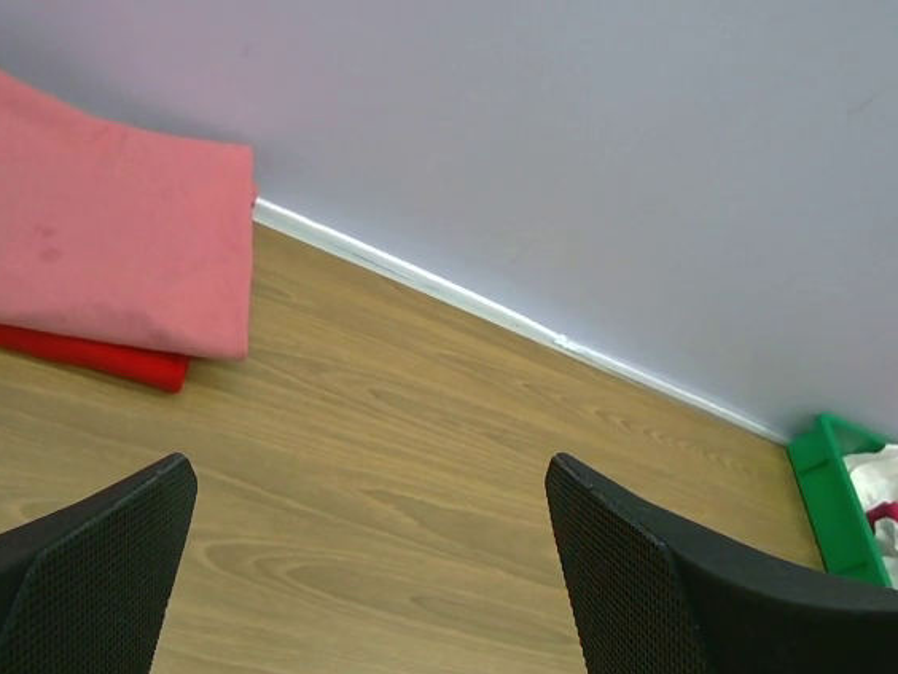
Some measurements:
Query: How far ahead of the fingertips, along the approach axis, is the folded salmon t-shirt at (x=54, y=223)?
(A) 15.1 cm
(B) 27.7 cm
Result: B
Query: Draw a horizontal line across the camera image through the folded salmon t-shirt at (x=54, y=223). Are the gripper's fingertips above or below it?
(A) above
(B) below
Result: B
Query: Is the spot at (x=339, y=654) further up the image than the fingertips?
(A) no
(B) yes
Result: A
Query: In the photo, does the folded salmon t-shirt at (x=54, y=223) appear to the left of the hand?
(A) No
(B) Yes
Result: B
